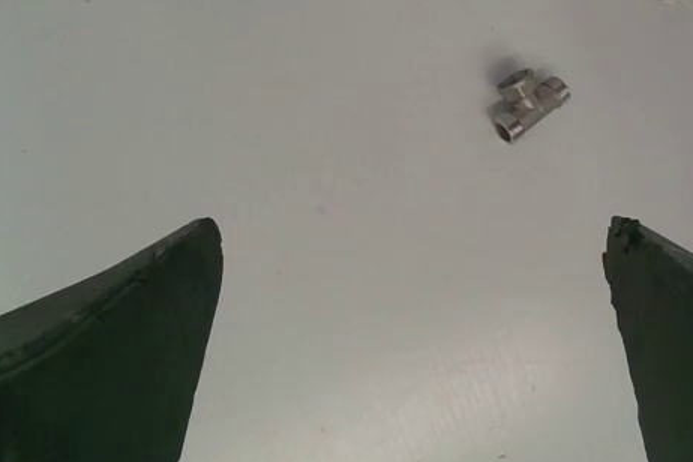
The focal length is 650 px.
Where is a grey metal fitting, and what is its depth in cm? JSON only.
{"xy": [534, 98], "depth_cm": 41.8}
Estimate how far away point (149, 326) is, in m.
0.108
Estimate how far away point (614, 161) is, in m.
0.445
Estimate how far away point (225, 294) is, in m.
0.363
